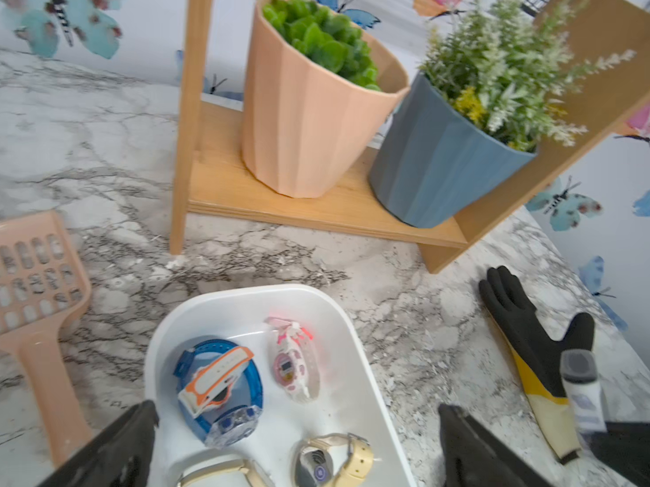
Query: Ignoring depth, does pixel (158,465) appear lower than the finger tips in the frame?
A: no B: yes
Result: B
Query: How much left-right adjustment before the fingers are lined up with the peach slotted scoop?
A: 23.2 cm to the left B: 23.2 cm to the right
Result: A
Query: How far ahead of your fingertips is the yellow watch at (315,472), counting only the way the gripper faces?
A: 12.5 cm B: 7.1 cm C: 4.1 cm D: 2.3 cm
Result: B
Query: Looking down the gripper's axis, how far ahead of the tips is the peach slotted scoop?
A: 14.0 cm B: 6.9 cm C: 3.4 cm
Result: A
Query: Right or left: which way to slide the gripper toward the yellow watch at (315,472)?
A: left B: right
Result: B
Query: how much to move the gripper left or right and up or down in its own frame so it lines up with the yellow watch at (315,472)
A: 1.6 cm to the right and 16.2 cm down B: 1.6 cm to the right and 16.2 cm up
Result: A
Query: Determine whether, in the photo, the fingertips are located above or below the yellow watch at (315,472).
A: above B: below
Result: A
